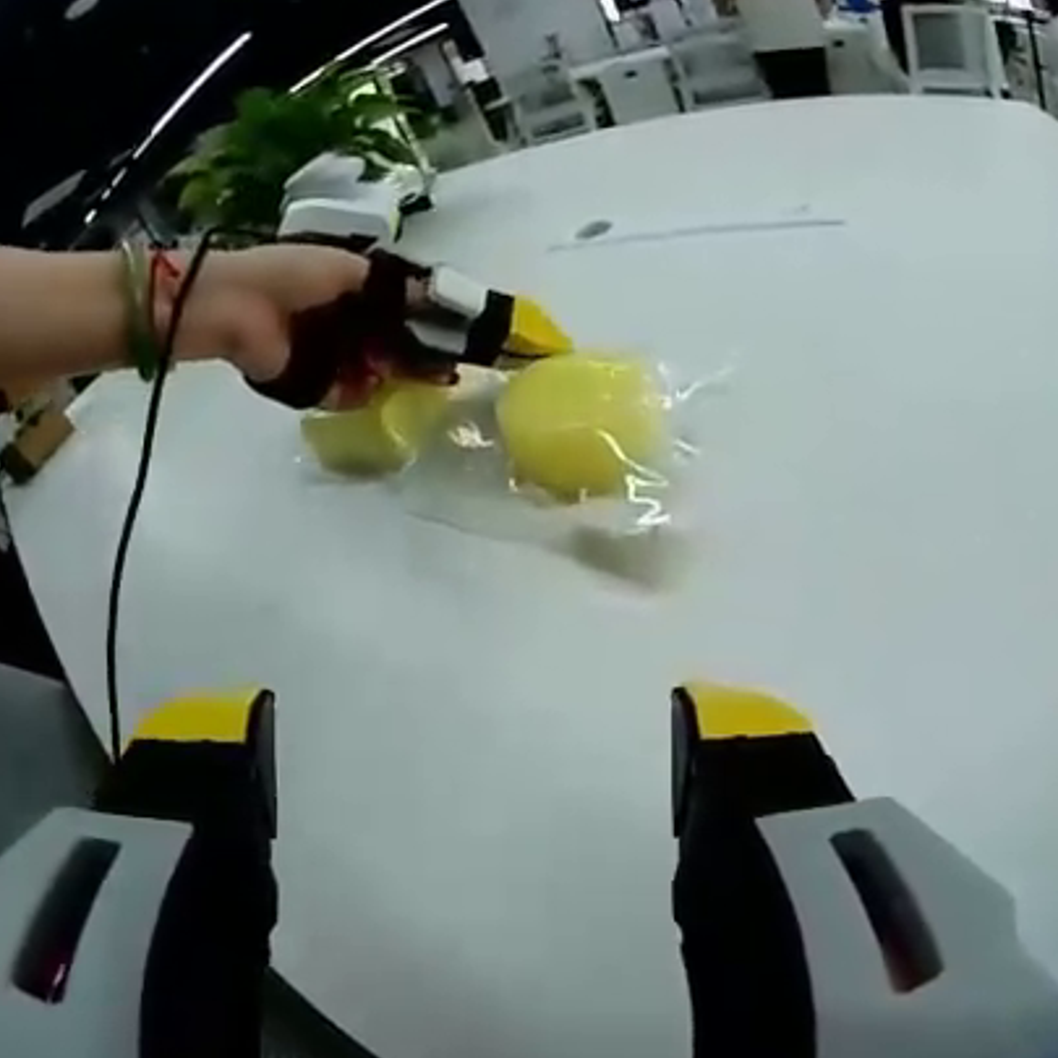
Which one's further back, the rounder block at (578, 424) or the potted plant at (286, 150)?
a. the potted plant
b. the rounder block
a.

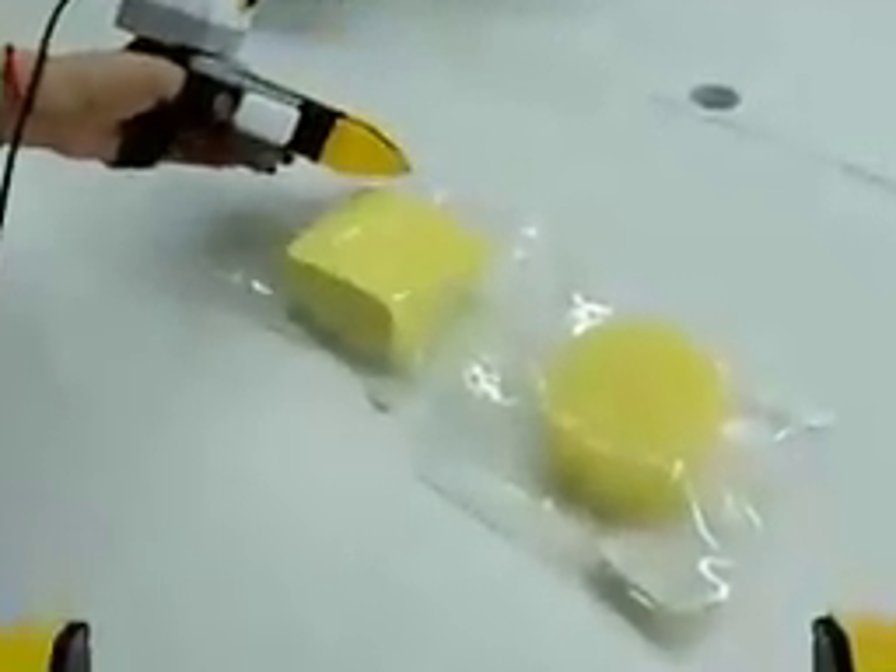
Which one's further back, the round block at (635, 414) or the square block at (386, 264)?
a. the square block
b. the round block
a.

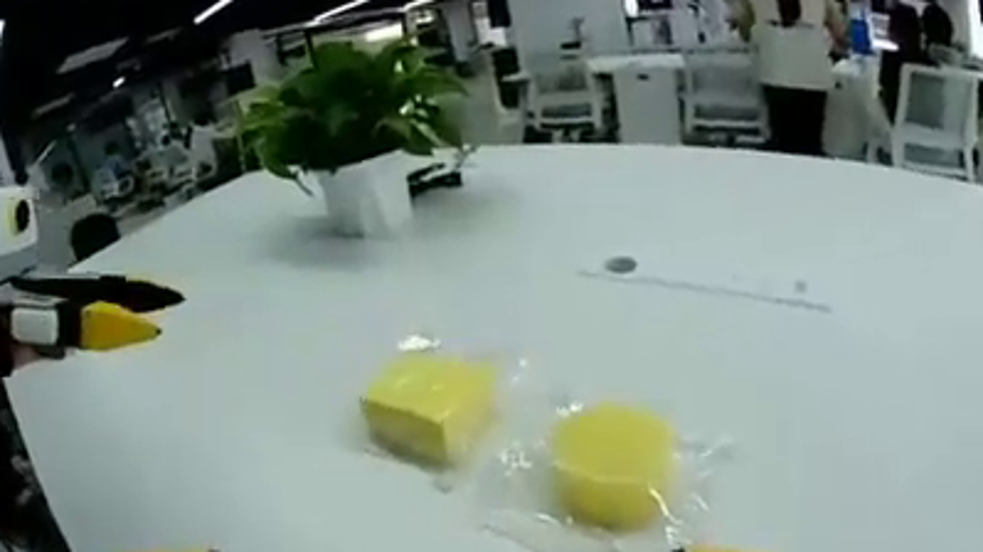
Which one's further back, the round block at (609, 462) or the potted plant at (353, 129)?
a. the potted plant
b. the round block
a.

